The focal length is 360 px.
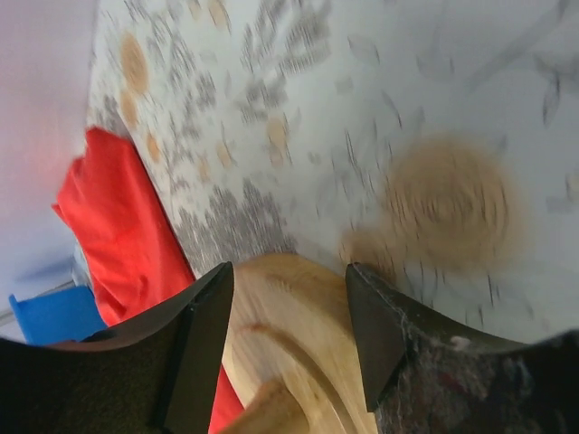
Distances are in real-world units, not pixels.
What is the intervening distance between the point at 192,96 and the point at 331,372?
157 millimetres

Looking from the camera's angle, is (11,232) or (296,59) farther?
(11,232)

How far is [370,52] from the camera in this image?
0.363 ft

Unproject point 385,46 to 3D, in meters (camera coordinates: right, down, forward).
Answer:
(0.028, -0.053, 0.107)

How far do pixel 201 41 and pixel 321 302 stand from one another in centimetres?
13.7

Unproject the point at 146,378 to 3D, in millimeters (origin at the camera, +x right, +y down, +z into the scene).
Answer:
(-26, 28, 63)

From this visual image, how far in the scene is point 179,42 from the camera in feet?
0.608

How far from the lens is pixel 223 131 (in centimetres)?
18.5

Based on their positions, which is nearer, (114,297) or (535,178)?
(535,178)

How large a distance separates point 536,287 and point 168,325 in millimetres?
99

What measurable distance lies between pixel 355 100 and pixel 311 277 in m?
0.075

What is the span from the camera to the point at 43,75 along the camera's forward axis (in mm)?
279

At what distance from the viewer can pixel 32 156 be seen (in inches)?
14.44

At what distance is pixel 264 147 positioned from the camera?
0.165m

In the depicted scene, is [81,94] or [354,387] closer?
[354,387]

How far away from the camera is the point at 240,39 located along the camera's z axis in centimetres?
15.1

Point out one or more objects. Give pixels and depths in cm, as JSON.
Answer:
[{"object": "crumpled red cloth", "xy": [118, 227], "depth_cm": 29.8}]

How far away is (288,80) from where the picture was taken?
0.460 feet
